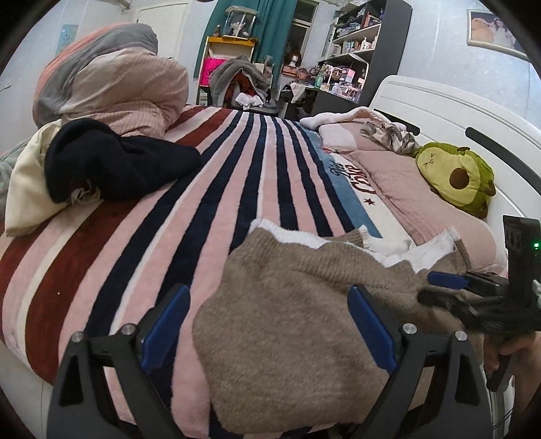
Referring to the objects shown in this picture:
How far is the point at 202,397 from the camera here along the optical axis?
0.417 feet

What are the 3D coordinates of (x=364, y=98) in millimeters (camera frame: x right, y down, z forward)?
(737, -996, 1247)

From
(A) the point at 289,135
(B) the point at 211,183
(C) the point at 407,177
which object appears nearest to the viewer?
(B) the point at 211,183

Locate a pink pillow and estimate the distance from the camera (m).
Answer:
(416, 189), 0.527 m

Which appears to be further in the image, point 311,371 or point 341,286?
point 341,286

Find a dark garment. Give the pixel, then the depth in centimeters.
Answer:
(115, 162), 24.7 centimeters

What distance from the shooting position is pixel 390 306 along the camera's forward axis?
0.163 metres

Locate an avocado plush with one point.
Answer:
(456,176)

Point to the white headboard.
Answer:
(473, 111)

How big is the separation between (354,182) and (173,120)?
0.662 m

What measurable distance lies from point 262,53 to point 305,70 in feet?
2.184

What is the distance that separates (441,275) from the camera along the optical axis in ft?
0.532

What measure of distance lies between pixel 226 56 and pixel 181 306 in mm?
3070

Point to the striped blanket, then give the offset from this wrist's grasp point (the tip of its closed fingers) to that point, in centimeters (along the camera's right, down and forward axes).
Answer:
(210,176), offset (-12.7, -14.5, 29.4)

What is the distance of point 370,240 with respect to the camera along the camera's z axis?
34.4 centimetres

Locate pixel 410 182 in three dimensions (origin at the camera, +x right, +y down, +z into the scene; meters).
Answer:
(0.469, -0.150, 0.559)

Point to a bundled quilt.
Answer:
(112,81)

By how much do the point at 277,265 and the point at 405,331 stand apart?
0.153 metres

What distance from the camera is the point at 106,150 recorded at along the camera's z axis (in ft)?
0.746

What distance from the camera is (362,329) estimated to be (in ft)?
0.282

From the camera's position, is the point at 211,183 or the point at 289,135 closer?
the point at 211,183

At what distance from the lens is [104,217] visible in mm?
249

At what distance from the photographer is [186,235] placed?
0.272m
